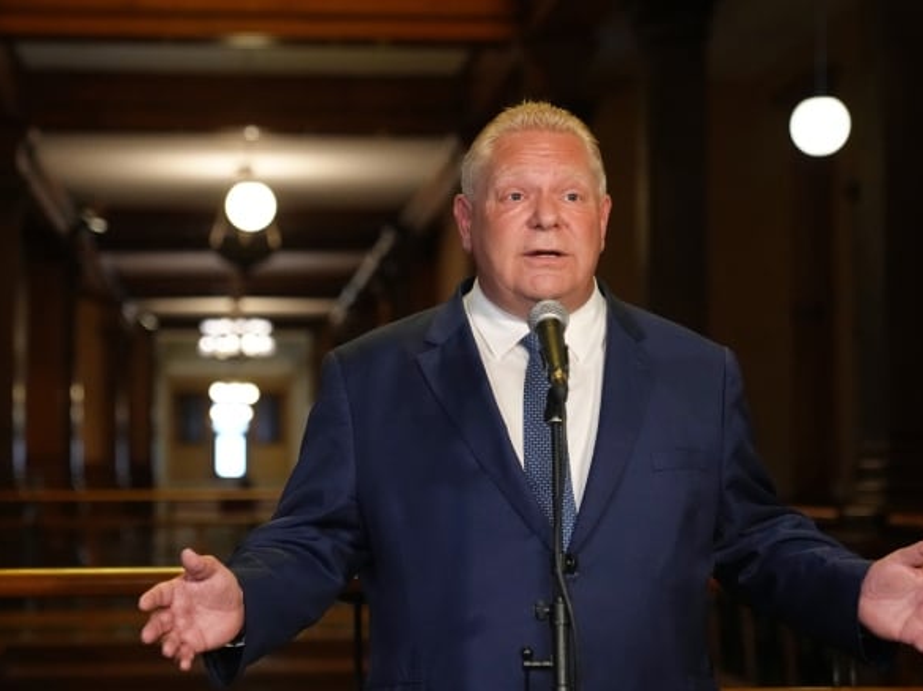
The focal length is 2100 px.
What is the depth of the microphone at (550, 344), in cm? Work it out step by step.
Edges: (558, 302), (561, 399)
Physical size across the view ≈ 11.2 cm
Size in pixels = sqrt((561 - 558)^2 + (399 - 302)^2) = 97 px
Depth = focal length * physical size / size in pixels = 2100 * 11.2 / 97 = 242.5 cm
